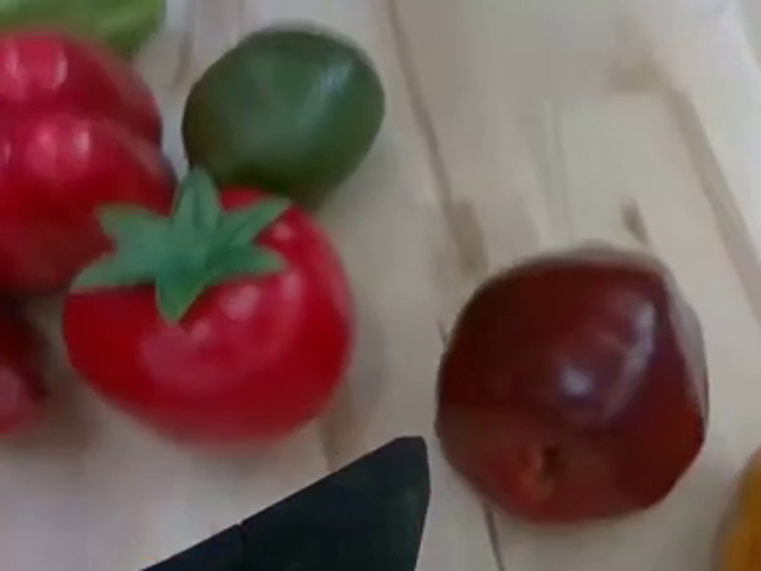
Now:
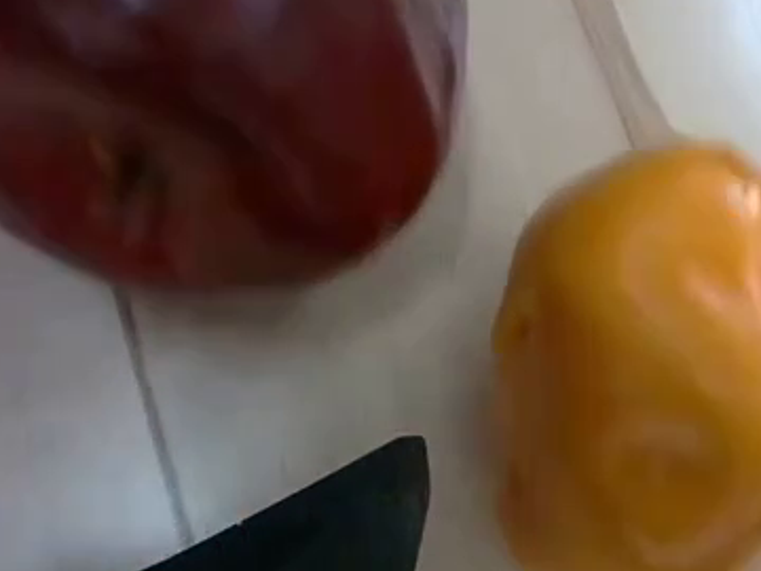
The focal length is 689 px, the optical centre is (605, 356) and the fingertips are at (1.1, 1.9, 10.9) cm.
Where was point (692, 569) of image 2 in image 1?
out of view
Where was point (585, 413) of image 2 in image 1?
out of view
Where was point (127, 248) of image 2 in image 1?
[535, 501]
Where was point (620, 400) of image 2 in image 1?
out of view
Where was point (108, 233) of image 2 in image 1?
[527, 493]
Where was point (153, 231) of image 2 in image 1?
[553, 494]
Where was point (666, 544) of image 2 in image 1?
out of view
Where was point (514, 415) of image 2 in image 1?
out of view
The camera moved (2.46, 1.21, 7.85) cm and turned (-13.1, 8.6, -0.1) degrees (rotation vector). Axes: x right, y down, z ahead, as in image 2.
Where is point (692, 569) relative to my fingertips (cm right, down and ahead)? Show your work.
In image 1: out of view, so can't triangulate
Depth by eye ≈ 10.6 cm
Right of the camera = (x − centre x) × depth / focal length = (692 − 605) × 10.6 / 689 = 1.3 cm
Down from the camera = (y − centre y) × depth / focal length = (569 − 356) × 10.6 / 689 = 3.3 cm
Offset = (right, down, depth) − fingertips = (1.3, 3.3, 10.6) − (1.1, 1.9, 10.9) = (0.2, 1.4, -0.3) cm
Between the fingers? maybe
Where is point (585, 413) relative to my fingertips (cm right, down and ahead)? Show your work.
In image 1: out of view, so can't triangulate
Depth by eye ≈ 10.6 cm
Right of the camera = (x − centre x) × depth / focal length = (585 − 605) × 10.6 / 689 = -0.3 cm
Down from the camera = (y − centre y) × depth / focal length = (413 − 356) × 10.6 / 689 = 0.9 cm
Offset = (right, down, depth) − fingertips = (-0.3, 0.9, 10.6) − (1.1, 1.9, 10.9) = (-1.4, -1.0, -0.3) cm
Between the fingers? maybe
